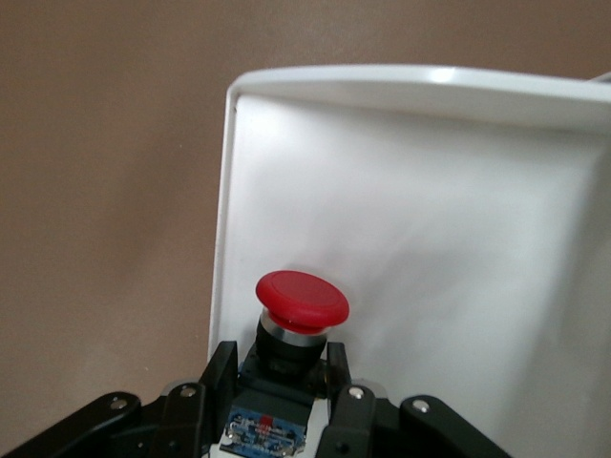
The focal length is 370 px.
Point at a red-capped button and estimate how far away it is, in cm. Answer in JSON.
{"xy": [304, 304], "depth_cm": 14.3}
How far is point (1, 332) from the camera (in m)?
0.358
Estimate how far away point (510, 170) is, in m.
0.163
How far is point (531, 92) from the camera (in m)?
0.107
